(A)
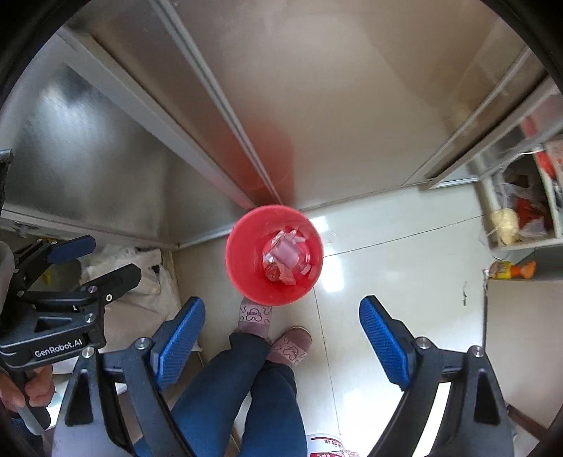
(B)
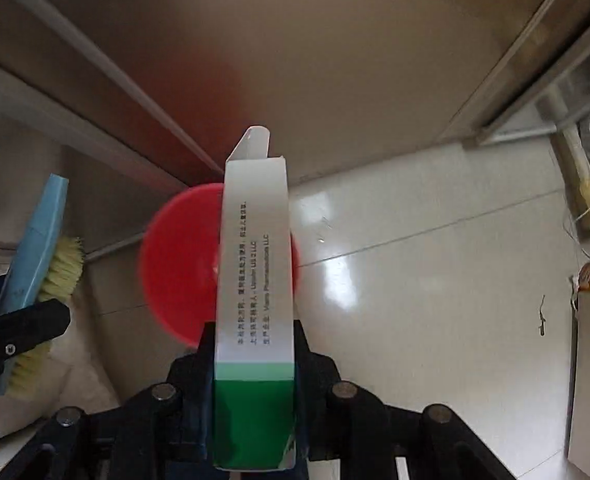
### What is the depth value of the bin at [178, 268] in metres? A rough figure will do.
0.47

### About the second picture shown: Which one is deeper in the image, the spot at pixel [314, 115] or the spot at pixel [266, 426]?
spot at pixel [314, 115]

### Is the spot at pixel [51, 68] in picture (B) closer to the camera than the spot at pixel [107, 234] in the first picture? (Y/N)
Y.

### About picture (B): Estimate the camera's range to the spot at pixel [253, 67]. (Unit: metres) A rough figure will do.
0.21

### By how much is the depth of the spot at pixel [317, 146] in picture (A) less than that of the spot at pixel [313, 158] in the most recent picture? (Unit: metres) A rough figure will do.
0.18

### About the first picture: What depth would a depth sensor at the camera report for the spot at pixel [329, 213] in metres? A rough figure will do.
0.67

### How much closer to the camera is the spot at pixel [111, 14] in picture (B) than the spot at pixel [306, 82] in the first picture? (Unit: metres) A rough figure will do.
0.05

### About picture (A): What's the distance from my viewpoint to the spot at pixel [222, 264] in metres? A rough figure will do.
0.69

